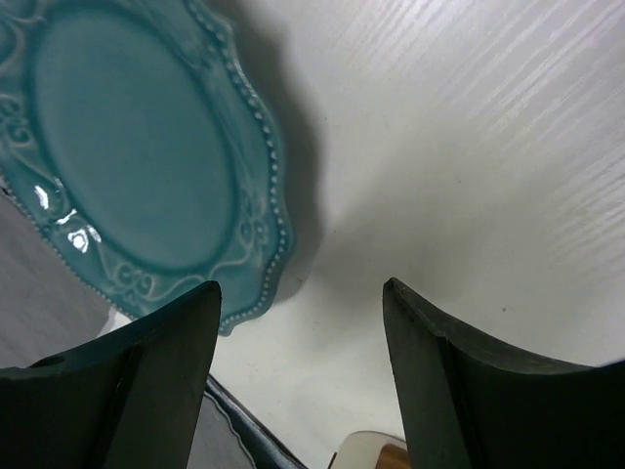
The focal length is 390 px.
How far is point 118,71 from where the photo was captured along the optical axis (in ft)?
0.565

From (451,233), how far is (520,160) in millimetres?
35

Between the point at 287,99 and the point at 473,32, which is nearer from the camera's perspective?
the point at 473,32

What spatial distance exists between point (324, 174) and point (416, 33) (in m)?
0.061

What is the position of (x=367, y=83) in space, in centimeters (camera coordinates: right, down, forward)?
(1.9, -5.4, 13.4)

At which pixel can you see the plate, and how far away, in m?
[136, 155], 0.194 m

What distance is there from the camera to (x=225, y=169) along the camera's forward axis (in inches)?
6.74

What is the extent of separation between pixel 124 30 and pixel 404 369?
171 mm

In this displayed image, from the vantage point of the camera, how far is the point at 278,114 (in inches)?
6.09

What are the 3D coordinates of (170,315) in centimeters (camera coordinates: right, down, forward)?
(-3.9, 2.1, 10.5)

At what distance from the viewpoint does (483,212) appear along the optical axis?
13.8 centimetres

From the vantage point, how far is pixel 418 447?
98mm

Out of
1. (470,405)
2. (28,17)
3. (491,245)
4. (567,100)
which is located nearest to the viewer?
(470,405)

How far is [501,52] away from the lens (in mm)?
113

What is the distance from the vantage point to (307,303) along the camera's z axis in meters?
0.199

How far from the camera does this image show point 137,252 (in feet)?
0.760

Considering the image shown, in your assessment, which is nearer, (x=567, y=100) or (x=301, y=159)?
(x=567, y=100)

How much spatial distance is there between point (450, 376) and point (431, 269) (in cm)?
8.8
